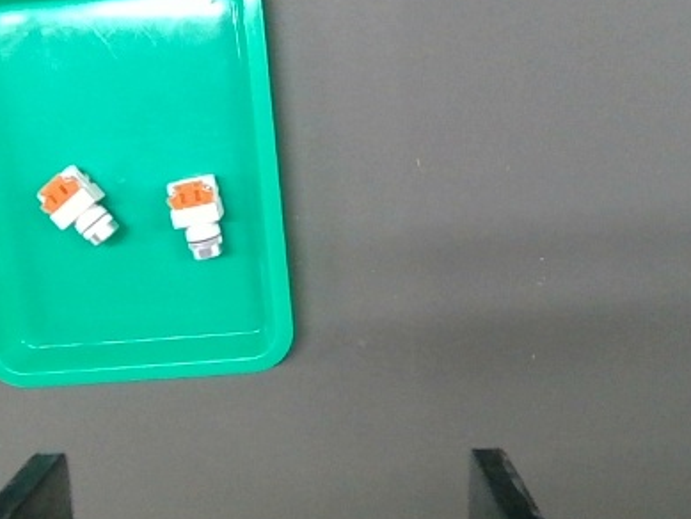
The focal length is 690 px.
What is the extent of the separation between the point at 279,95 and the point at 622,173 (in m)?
0.285

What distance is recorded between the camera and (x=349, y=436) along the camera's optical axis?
623mm

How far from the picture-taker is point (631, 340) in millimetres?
603

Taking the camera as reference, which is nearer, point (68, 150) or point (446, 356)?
point (68, 150)

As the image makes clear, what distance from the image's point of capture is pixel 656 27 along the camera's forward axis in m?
0.535

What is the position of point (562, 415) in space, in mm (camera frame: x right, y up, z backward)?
(191, -137, -621)

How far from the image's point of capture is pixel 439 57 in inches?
21.18

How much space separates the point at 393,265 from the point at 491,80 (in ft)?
0.552

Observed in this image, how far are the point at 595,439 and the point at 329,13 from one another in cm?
43.5

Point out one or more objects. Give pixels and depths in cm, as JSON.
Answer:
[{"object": "tray", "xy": [142, 335], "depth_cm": 59.2}]

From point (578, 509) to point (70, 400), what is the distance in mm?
473

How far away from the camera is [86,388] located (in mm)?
606

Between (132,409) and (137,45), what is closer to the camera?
(137,45)

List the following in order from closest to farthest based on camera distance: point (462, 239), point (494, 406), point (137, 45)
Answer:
point (137, 45) < point (462, 239) < point (494, 406)

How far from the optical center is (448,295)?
0.590 metres

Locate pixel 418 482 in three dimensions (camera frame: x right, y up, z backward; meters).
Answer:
(0.066, -0.203, -0.637)

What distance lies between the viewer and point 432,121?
55.1 centimetres

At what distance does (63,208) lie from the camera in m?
0.530
